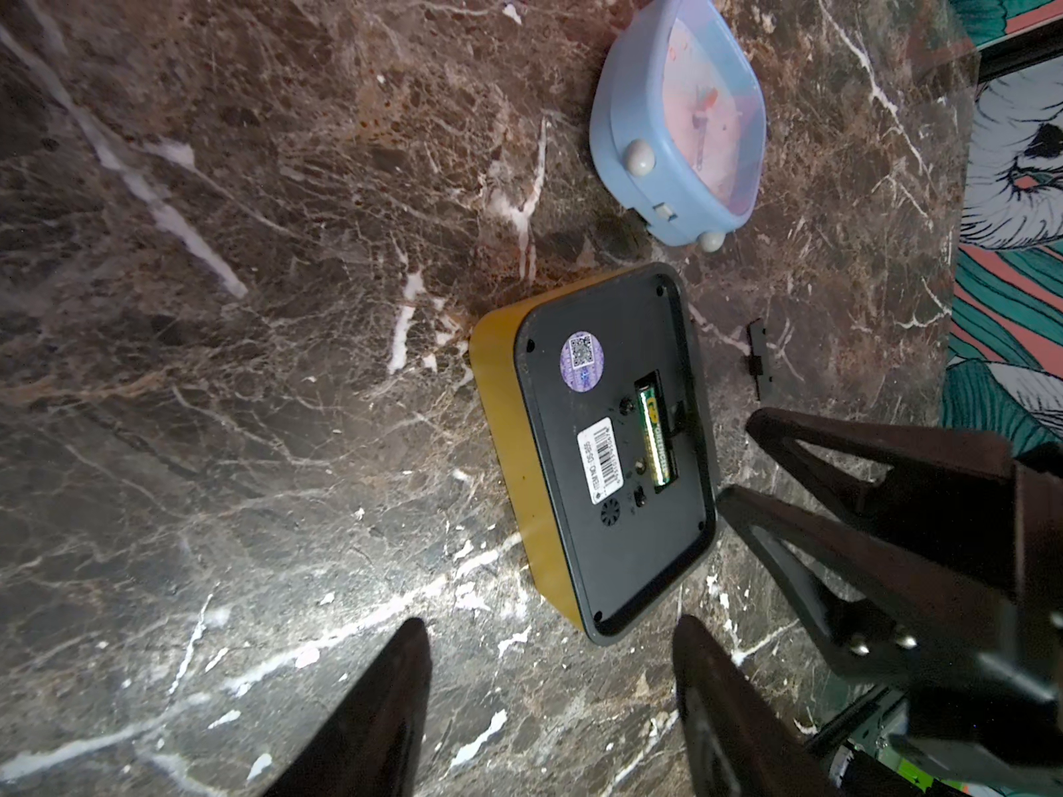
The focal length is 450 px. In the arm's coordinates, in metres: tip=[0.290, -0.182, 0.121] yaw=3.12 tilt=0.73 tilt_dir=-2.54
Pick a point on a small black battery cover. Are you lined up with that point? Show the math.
Small black battery cover: at (759, 360)
Going straight down, the gripper lands at: (391, 506)
Error right in the picture ≈ 0.256 m
Error up in the picture ≈ 0.053 m
Picture right, in the arm's axes = (cos(yaw), sin(yaw)) = (cos(3.12), sin(3.12)) = (-1.000, 0.022)
Picture up, in the arm's axes = (-sin(yaw), cos(yaw)) = (-0.022, -1.000)
Move = error right × picture right + error up × picture up = 0.256 × (-1.000, 0.022) + 0.053 × (-0.022, -1.000) = (-0.257, -0.047) m
New position = tip + move = (0.290, -0.182) + (-0.257, -0.047) = (0.033, -0.229) m
Length of the move = √((-0.257)² + (-0.047)²) = 0.261 m
Lined up (within 0.02 m)? 0.261 ≥ 0.02, so no
